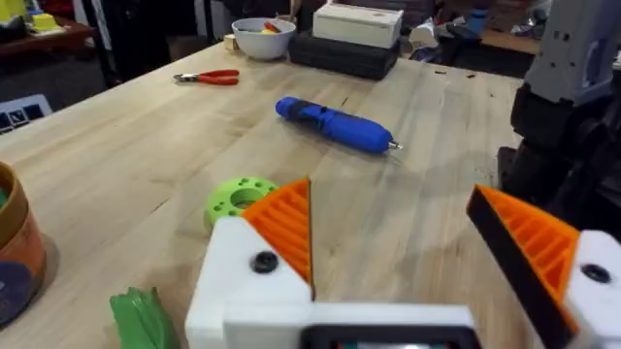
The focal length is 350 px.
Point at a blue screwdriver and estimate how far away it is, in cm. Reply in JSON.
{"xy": [359, 132], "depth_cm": 52.0}
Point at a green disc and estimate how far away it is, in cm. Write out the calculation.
Pixel: (243, 190)
Edge pixels: (205, 217), (260, 178)
Span in the image = sqrt((260 - 205)**2 + (217 - 178)**2) = 67 px
Real span ~ 8.3 cm
Distance from the camera = focal length * real span / span in the image = 350 * 8.3 / 67 = 43.4 cm
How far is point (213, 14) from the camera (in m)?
3.31
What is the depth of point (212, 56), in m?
0.87
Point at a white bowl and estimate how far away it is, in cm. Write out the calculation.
Pixel: (264, 47)
Edge pixels: (236, 38), (289, 38)
Span in the image = 289 - 236 = 53 px
Real span ~ 12.4 cm
Distance from the camera = focal length * real span / span in the image = 350 * 12.4 / 53 = 81.9 cm
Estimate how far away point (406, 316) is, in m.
0.10
